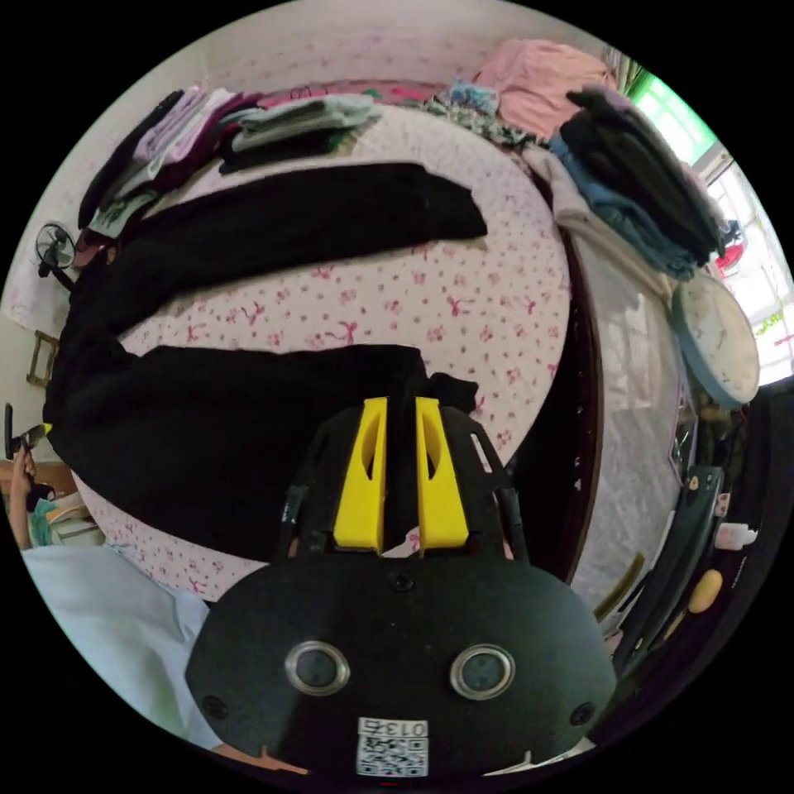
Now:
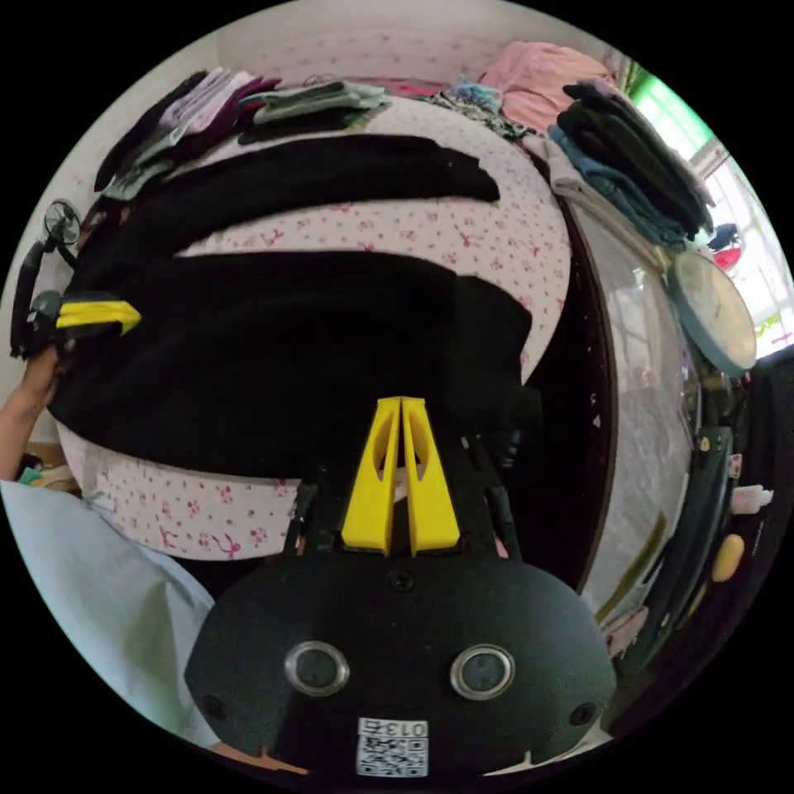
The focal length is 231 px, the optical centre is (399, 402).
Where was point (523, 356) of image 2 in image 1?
[504, 437]
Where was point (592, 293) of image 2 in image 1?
[586, 355]
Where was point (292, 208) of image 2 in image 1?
[270, 273]
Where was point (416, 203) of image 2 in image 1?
[402, 259]
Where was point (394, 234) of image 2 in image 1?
[378, 306]
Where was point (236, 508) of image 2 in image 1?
hidden
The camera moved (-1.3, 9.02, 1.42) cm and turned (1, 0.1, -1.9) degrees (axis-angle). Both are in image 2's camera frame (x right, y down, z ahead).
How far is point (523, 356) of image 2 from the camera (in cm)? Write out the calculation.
Same point in image 1: (504, 437)
Lens distortion: too large to triangulate
Depth by eye ~ 21.0 cm
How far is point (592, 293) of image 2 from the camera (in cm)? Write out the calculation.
Same point in image 1: (586, 355)
Lens distortion: too large to triangulate
Depth by eye ~ 20.8 cm
